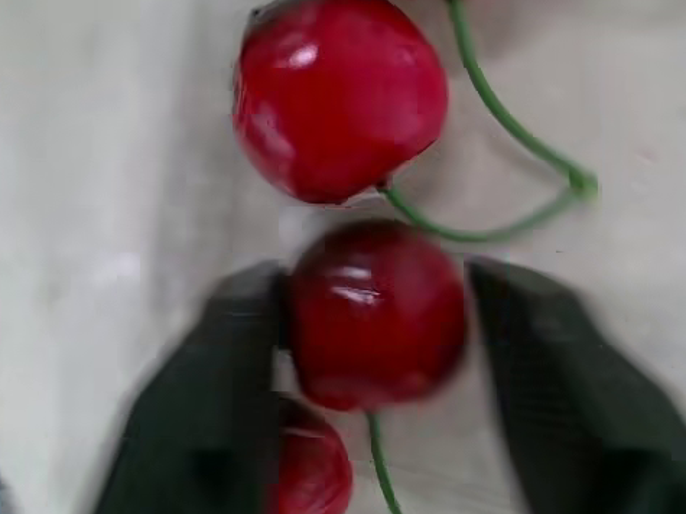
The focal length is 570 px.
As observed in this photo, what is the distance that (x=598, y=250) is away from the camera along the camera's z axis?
3.98 inches

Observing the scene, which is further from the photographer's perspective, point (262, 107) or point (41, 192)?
point (41, 192)

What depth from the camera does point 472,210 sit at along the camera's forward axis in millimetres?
102

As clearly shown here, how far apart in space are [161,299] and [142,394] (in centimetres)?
5.0

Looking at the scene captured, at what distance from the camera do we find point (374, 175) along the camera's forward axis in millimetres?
88

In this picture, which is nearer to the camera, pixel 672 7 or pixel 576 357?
pixel 576 357

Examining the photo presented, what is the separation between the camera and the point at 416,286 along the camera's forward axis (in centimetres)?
8.6

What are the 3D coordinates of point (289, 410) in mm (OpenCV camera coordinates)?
(-9, 27, 101)

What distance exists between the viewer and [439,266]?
0.09m

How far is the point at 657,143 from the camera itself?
96mm

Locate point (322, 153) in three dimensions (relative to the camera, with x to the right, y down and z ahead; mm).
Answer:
(-3, -15, 83)

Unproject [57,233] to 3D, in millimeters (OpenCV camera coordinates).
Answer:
(-58, -5, 113)

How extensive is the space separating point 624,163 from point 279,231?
0.06 m

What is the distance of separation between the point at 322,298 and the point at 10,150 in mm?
72

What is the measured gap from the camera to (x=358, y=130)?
8.1 cm

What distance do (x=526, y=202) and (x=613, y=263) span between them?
0.02 m

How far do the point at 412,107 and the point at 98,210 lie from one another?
2.61 inches

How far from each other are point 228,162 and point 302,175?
25mm

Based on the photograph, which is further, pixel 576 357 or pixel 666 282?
pixel 666 282

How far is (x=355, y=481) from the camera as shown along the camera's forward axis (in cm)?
11.7

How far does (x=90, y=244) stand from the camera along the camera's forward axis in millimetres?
113
